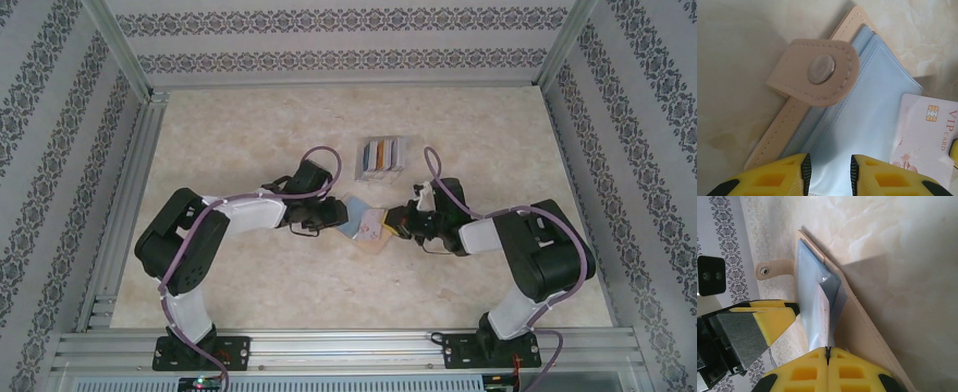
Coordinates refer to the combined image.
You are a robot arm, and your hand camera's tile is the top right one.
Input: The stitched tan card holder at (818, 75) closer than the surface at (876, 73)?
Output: Yes
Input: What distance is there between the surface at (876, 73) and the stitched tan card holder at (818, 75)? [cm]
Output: 6.2 centimetres
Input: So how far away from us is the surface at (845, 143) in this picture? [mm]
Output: 105 millimetres
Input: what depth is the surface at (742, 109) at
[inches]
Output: 3.1 inches
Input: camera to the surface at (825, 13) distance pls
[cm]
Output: 9.2 centimetres
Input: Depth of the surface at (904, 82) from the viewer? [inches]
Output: 4.7 inches
